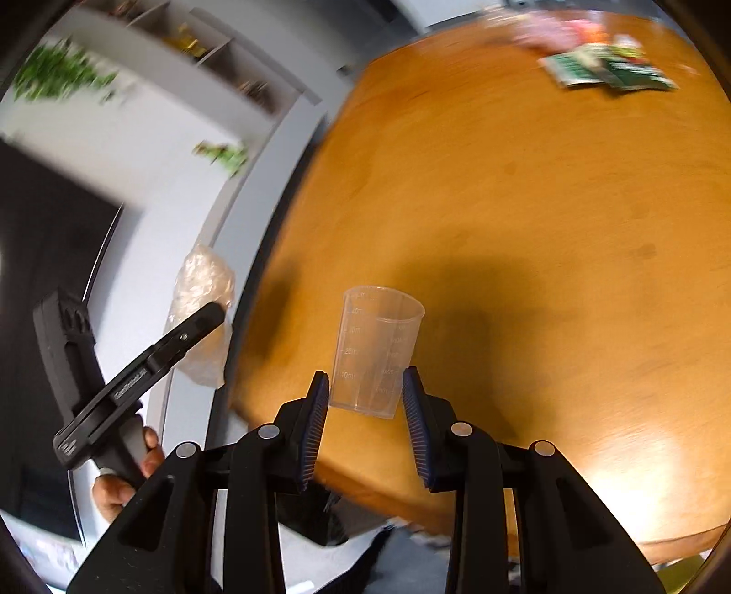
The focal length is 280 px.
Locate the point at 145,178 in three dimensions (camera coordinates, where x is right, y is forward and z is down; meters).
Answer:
(-0.934, 0.819, -0.550)

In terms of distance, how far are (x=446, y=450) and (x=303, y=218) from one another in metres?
0.31

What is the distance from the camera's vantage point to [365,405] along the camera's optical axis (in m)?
0.12

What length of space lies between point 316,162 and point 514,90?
0.934 feet

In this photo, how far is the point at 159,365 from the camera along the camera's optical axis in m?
0.12

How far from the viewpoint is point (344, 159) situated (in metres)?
0.32

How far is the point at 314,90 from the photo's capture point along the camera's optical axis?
45.08 inches

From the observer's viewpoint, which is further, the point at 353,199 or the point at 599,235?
the point at 353,199

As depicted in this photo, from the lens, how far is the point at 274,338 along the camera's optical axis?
0.895ft

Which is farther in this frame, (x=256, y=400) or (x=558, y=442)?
(x=256, y=400)

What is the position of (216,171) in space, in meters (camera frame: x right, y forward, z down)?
(-0.700, 1.069, -0.643)

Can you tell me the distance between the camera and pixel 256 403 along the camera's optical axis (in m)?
0.26

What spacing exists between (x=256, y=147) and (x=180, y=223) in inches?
18.65

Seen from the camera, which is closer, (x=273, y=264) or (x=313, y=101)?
(x=273, y=264)

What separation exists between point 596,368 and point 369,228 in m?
0.20

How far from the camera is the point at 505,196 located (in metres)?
0.17

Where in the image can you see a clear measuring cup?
(375, 350)

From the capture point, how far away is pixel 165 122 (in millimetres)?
811
